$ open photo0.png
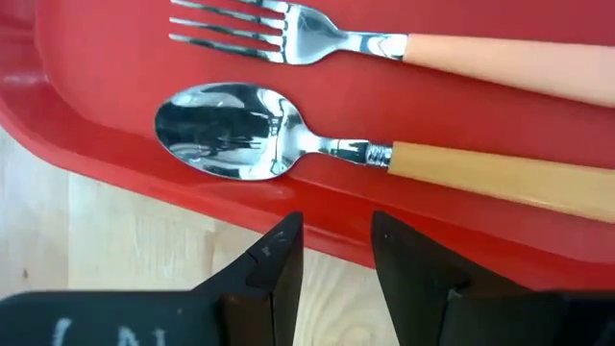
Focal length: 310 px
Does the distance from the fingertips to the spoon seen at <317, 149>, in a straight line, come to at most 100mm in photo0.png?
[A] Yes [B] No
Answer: A
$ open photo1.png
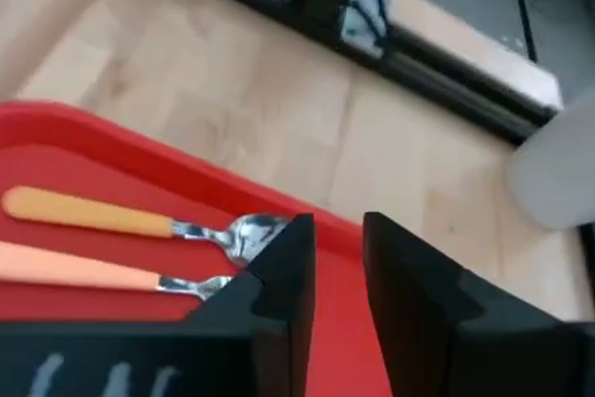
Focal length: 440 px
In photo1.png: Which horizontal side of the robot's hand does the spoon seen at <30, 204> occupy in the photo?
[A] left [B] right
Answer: A
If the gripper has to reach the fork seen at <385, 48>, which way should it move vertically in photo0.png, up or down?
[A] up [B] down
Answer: A
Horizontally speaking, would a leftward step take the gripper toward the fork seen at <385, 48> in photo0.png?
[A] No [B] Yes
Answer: A
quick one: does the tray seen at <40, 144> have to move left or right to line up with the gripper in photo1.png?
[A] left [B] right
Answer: B
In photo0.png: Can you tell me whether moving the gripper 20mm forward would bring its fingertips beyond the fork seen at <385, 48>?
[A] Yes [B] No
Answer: B
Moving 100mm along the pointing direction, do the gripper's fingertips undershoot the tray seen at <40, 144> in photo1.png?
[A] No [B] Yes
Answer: B
